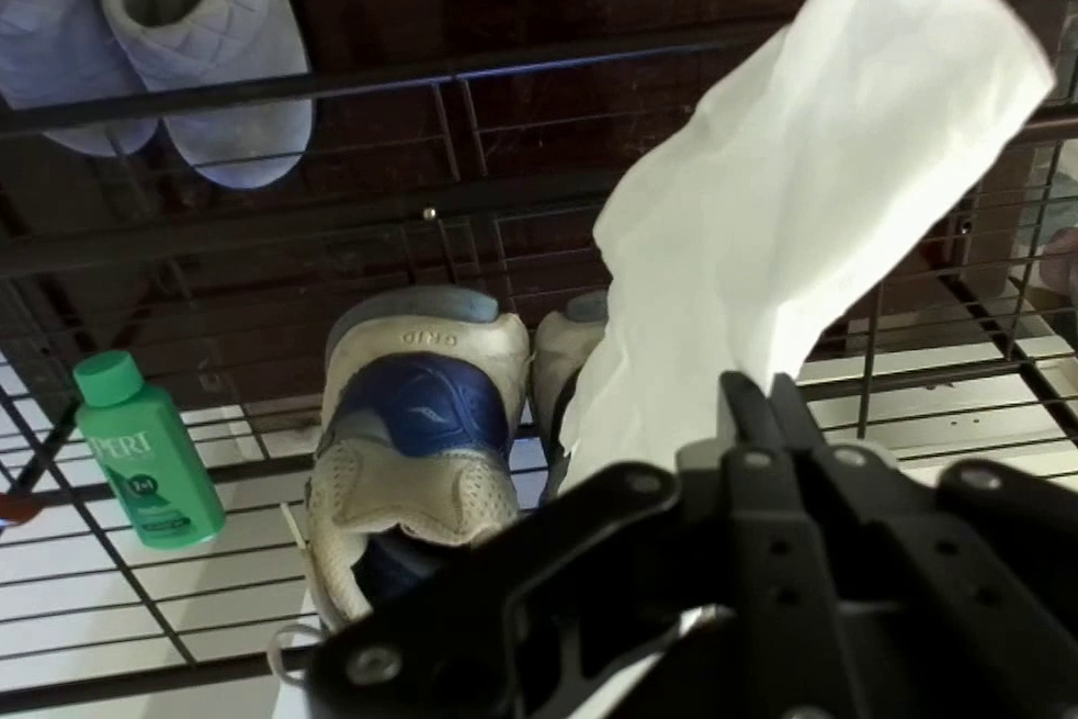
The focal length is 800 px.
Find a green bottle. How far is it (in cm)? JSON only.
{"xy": [125, 418], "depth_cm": 33.9}
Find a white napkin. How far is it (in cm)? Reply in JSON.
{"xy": [764, 215], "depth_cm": 16.1}
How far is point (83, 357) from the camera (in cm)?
69.8
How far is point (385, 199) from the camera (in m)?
0.314
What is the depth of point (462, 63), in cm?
44.3
